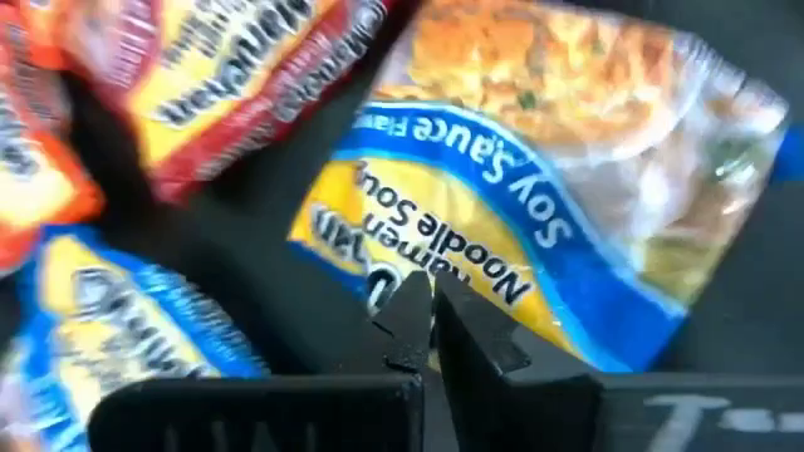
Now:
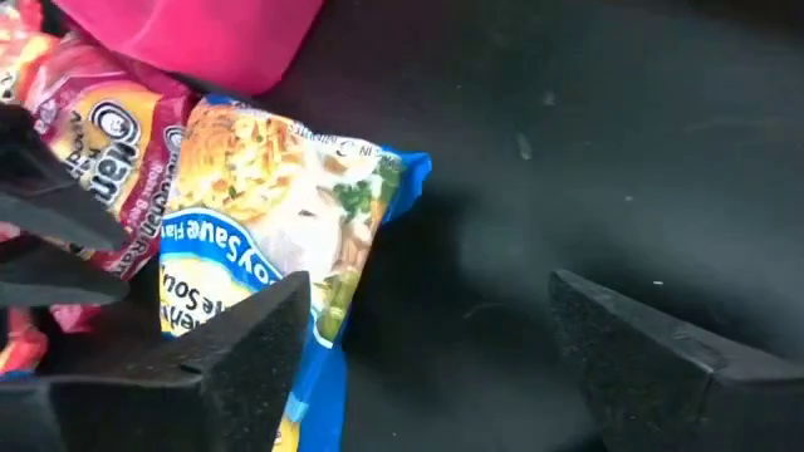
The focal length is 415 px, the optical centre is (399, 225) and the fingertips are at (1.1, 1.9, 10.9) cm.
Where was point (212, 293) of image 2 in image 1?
[440, 212]
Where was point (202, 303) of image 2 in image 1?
[419, 220]
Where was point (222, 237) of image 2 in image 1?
[484, 150]
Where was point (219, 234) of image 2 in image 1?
[479, 144]
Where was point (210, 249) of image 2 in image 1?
[453, 159]
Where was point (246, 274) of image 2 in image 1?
[514, 203]
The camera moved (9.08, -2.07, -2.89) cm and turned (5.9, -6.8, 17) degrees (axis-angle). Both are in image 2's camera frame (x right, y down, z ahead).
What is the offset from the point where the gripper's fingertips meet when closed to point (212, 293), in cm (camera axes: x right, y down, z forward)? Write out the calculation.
In image 1: (440, 212)
Lens distortion: small
Corrected for the turn = (440, 212) rotated by (-5.9, 6.8, -17) degrees = (491, 235)
Disparity in x = 491 − 212 = 279 px
Pixels from centre = 491 − 399 = 92 px
Depth = (focal length × move right − pixels from centre × move ahead) / disparity = (415 × 9.08 − 92 × (-2.89)) / 279 = (3768.2 − (-265.88)) / 279 = 4034.08 / 279 = 14.5 cm
Right of the camera = (x − centre x) × depth / focal length = (212 − 399) × 14.5 / 415 = -6.5 cm
Down from the camera = (y − centre y) × depth / focal length = (293 − 225) × 14.5 / 415 = 2.4 cm
Offset = (right, down, depth) − fingertips = (-6.5, 2.4, 14.5) − (1.1, 1.9, 10.9) = (-7.6, 0.5, 3.6) cm
Is that point where the fingertips would close? no
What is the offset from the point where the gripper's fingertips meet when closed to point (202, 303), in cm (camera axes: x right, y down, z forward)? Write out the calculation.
In image 1: (419, 220)
Lens distortion: small
Corrected for the turn = (419, 220) rotated by (-5.9, 6.8, -17) degrees = (472, 249)
Disparity in x = 472 − 202 = 270 px
Pixels from centre = 472 − 399 = 73 px
Depth = (focal length × move right − pixels from centre × move ahead) / disparity = (415 × 9.08 − 73 × (-2.89)) / 270 = (3768.2 − (-210.97)) / 270 = 3979.17 / 270 = 14.7 cm
Right of the camera = (x − centre x) × depth / focal length = (202 − 399) × 14.7 / 415 = -7.0 cm
Down from the camera = (y − centre y) × depth / focal length = (303 − 225) × 14.7 / 415 = 2.8 cm
Offset = (right, down, depth) − fingertips = (-7.0, 2.8, 14.7) − (1.1, 1.9, 10.9) = (-8.1, 0.9, 3.8) cm
Is that point where the fingertips would close? no
